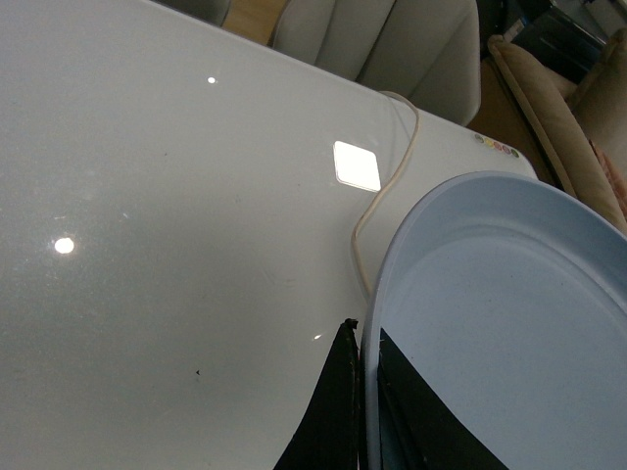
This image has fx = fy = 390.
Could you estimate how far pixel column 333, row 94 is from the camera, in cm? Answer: 63.2 cm
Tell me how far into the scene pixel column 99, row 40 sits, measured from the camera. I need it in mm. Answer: 463 mm
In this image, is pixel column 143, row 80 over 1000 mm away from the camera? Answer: nope
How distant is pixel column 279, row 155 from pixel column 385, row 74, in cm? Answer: 45.3 cm
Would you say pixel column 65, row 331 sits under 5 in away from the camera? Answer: nope
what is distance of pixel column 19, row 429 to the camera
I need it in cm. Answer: 25.6 cm
